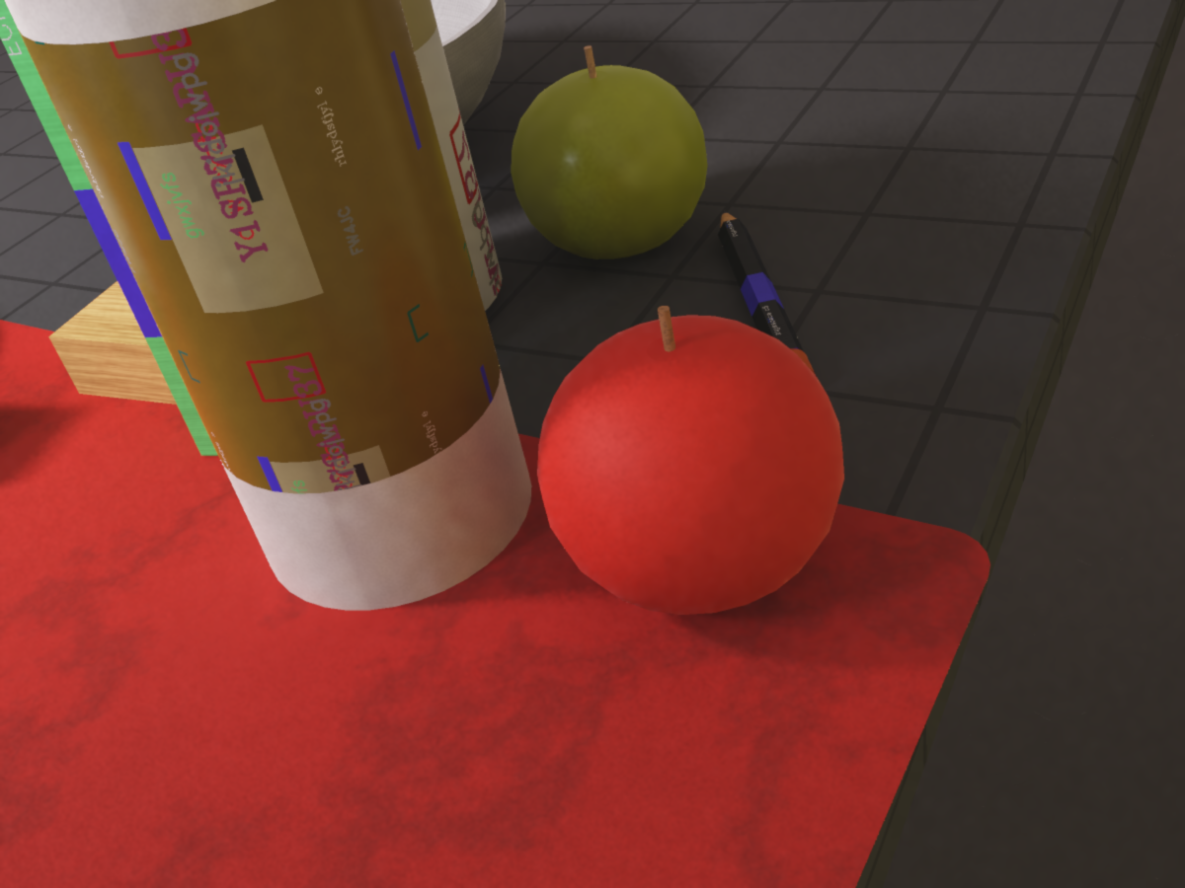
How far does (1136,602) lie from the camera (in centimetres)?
135.0

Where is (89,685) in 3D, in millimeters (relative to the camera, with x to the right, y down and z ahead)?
(-128, 61, 307)

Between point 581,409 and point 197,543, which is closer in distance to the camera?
point 581,409

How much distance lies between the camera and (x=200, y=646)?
0.311 meters

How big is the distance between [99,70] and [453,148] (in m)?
0.163

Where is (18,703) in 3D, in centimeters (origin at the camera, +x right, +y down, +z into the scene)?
(-14.6, 6.6, 30.6)

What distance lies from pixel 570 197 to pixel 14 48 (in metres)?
0.168

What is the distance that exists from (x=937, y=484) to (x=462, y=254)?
13.4 centimetres

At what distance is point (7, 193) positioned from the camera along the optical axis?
0.595 metres

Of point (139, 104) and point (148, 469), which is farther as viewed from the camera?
point (148, 469)

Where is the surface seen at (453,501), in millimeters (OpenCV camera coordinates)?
(-35, 14, 300)

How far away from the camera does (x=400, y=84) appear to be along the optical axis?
0.830 feet

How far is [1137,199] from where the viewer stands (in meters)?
2.024

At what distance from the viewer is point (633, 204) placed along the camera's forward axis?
39.6cm

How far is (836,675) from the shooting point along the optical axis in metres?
0.266

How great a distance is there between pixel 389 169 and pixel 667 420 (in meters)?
0.079

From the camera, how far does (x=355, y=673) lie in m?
0.293

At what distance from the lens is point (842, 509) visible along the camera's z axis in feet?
1.011

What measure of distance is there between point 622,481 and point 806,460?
3.9 cm

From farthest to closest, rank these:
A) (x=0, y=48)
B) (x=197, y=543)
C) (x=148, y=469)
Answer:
(x=0, y=48), (x=148, y=469), (x=197, y=543)

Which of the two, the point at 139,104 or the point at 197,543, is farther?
the point at 197,543

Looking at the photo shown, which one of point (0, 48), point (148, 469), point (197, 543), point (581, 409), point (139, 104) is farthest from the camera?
point (0, 48)

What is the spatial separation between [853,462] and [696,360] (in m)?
0.084
